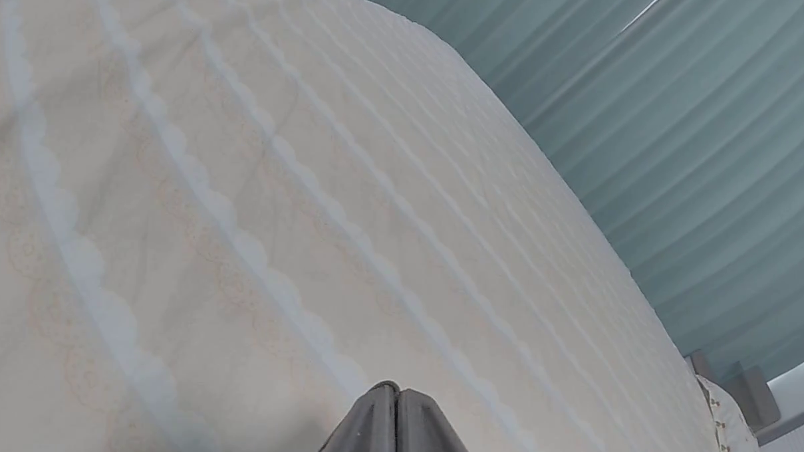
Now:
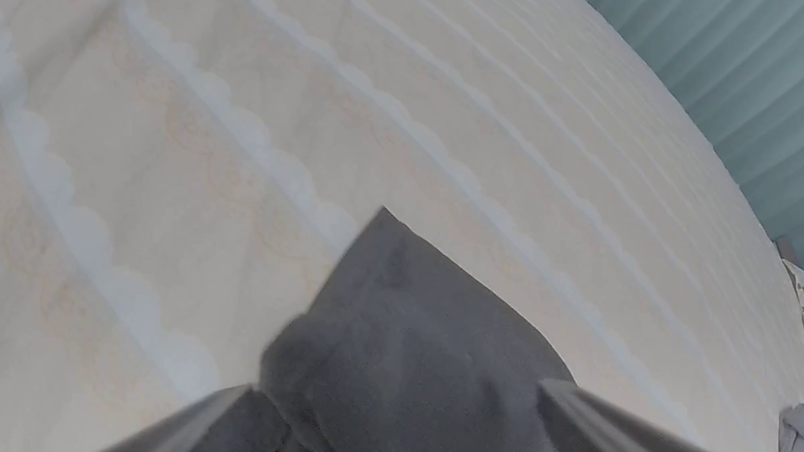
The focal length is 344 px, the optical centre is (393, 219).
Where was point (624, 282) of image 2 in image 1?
out of view
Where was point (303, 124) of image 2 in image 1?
[175, 316]
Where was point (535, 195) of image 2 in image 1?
[427, 386]
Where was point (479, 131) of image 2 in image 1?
[376, 313]
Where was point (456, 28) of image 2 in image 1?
[380, 177]
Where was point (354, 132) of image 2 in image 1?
[231, 327]
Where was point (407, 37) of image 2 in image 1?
[321, 193]
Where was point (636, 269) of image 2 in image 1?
[530, 447]
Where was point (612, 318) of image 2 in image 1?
out of view
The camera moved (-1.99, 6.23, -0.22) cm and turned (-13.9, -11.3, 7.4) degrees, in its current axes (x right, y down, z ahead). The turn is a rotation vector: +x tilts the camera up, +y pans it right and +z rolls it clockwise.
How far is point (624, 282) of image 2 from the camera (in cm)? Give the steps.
Same point in image 1: out of view, so can't triangulate
Estimated depth ≈ 21.6 cm
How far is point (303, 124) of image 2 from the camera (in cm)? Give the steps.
Same point in image 1: (175, 316)
Lens distortion: too large to triangulate
Estimated depth ≈ 15.7 cm
